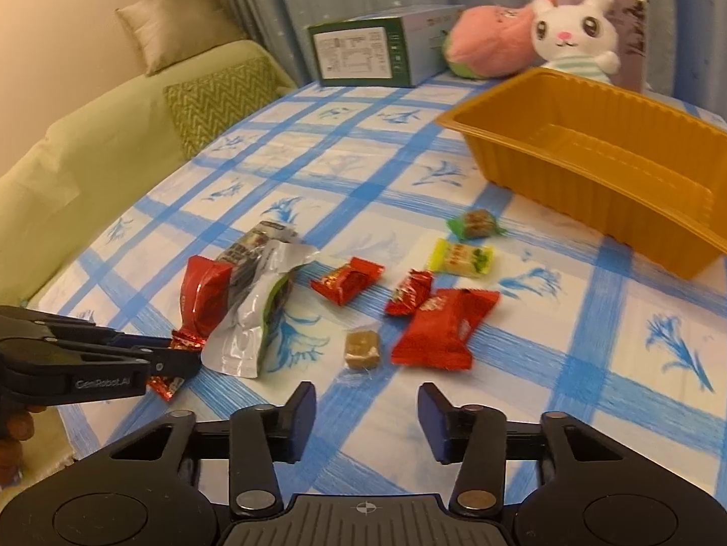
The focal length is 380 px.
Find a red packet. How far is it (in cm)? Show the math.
Pixel: (348, 280)
Endpoints: (323, 295), (377, 264)
Apparent span = √((377 − 323)² + (295 − 264)²) = 62 px
True span ≈ 4.5 cm
Distance = focal length × true span ÷ apparent span = 380 × 4.5 ÷ 62 = 27.6 cm
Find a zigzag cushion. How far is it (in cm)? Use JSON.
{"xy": [205, 105], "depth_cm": 109.1}
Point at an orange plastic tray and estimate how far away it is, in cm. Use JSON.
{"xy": [650, 175], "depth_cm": 28.9}
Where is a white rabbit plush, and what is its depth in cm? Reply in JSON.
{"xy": [578, 41], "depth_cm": 32.9}
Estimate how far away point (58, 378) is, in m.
0.13
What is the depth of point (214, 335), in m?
0.24
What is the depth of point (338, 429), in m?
0.20
